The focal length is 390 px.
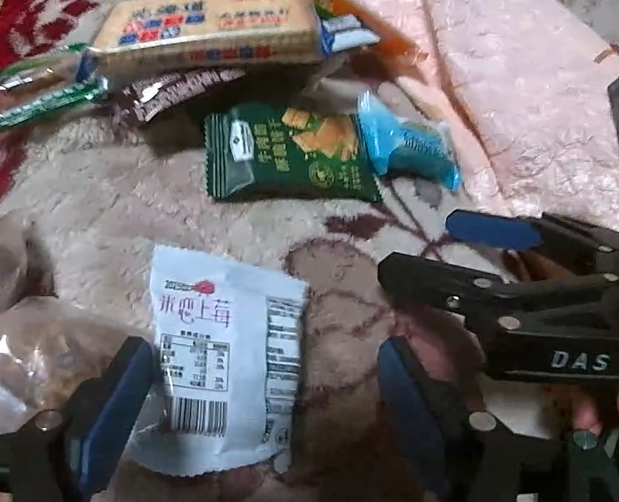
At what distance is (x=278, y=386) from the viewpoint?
0.419 ft

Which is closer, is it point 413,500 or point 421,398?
point 421,398

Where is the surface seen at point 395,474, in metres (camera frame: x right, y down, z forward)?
(0.040, 0.096, 0.144)

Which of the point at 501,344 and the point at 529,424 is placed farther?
the point at 529,424

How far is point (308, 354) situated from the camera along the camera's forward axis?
15.6 centimetres

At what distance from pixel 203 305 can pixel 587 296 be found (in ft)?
0.452

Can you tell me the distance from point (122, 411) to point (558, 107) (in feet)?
1.077

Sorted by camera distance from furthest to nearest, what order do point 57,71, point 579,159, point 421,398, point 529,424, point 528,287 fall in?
1. point 579,159
2. point 529,424
3. point 57,71
4. point 528,287
5. point 421,398

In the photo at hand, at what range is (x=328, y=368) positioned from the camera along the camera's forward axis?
156 millimetres

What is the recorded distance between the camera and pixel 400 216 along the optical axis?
21.3 centimetres

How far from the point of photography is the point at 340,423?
146mm

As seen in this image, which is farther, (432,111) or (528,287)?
(432,111)

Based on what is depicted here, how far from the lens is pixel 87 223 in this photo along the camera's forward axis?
0.490 feet

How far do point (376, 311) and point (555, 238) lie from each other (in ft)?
0.359

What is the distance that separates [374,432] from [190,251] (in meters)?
0.107

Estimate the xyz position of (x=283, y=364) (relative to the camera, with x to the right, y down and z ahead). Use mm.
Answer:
(-9, 40, 132)

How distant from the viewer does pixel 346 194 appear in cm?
19.9

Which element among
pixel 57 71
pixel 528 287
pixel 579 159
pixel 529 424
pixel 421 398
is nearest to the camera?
pixel 421 398

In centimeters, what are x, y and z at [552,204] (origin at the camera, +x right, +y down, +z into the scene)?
(18.2, -3.3, 24.5)

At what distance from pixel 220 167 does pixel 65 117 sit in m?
0.086

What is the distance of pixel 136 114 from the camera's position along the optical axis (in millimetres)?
153

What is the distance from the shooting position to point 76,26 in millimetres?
203

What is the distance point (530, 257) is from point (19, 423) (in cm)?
29.3
